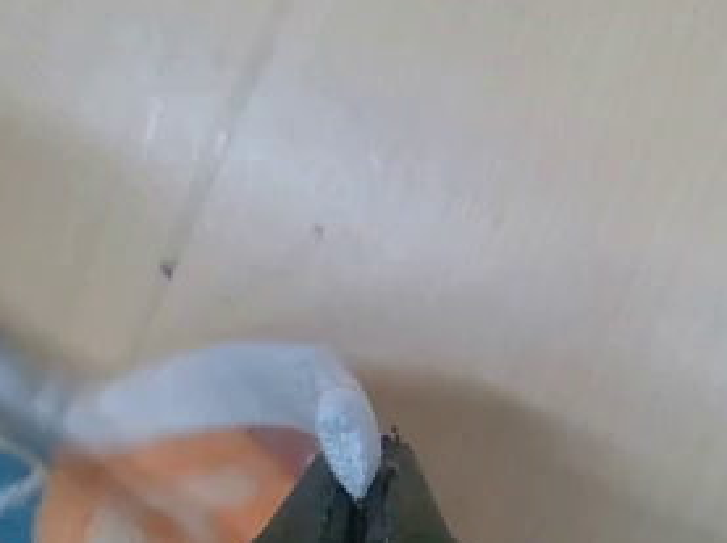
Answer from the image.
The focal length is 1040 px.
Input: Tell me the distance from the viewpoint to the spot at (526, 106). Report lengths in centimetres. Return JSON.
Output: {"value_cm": 19.3}
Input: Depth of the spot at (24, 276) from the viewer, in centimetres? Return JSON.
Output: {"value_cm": 21.8}
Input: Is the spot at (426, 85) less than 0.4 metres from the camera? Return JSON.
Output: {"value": true}
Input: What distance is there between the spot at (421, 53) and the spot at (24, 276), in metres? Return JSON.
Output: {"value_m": 0.097}
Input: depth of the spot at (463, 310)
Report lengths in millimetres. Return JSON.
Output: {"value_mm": 192}
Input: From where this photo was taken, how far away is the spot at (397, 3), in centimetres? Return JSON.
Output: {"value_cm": 20.2}
